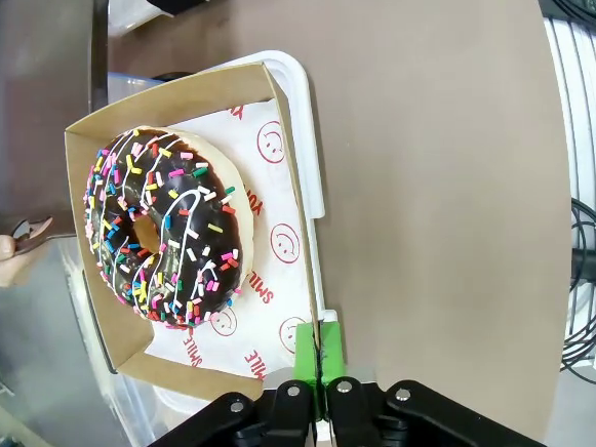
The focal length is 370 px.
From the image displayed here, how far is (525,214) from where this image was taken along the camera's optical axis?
0.315 m

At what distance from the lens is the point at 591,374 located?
41.2 centimetres

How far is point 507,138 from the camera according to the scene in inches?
12.29

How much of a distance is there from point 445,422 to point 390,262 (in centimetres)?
29.6

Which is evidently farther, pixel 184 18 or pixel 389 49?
pixel 184 18

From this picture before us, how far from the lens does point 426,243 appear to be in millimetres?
357

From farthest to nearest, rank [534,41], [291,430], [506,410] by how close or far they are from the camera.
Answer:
[506,410] > [534,41] > [291,430]

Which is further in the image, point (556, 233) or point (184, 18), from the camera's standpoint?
point (184, 18)

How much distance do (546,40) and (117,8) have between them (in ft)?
1.861

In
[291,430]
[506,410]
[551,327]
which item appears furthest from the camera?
[506,410]

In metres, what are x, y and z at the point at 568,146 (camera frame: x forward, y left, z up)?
(0.401, -0.365, 0.108)

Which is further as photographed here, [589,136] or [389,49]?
[589,136]

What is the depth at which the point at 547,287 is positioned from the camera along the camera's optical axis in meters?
0.315

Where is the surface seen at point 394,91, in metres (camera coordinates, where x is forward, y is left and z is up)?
(0.346, -0.095, 0.132)

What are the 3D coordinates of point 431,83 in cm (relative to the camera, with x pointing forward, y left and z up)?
(33.1, -13.0, 13.8)

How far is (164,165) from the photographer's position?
0.141 metres

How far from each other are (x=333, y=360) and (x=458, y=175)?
0.274 metres

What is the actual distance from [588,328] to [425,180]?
342 millimetres

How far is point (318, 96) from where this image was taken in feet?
1.227

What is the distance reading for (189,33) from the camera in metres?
0.420

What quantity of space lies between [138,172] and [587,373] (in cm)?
62.8

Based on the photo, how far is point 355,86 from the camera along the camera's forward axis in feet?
1.177

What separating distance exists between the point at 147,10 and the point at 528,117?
478 millimetres
